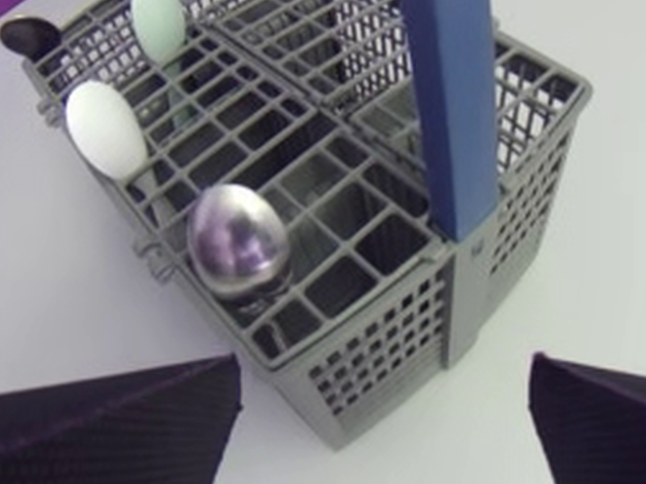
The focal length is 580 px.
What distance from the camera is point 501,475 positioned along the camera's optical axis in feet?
0.762

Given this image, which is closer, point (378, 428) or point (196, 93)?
point (196, 93)

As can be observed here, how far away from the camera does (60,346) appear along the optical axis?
30.5 centimetres

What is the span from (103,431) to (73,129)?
133 mm

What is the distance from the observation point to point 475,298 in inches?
8.20

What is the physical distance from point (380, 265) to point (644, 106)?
259 mm

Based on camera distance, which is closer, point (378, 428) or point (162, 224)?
point (162, 224)

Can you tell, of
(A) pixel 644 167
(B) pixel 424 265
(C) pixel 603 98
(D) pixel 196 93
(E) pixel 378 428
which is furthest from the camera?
(C) pixel 603 98

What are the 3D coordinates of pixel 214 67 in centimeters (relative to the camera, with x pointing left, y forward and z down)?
(4.4, 22.2, -6.8)

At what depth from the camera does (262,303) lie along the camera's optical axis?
16.1cm

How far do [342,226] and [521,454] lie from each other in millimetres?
140

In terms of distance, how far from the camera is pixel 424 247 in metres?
0.161

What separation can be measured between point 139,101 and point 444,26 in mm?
156

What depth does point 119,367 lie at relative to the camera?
292 millimetres

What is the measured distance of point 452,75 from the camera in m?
0.114

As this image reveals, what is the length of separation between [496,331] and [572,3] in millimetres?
275

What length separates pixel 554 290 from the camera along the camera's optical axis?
10.77 inches

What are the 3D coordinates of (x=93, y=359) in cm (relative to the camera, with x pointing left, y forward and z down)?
(12.6, 29.8, 6.4)

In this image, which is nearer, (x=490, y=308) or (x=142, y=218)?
(x=142, y=218)

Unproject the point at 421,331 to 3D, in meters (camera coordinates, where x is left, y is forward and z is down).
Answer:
(-0.034, 0.199, 0.031)

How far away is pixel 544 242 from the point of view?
0.288 m

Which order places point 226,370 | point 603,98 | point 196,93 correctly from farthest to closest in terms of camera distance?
point 603,98
point 196,93
point 226,370

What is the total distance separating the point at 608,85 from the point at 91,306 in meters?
0.349
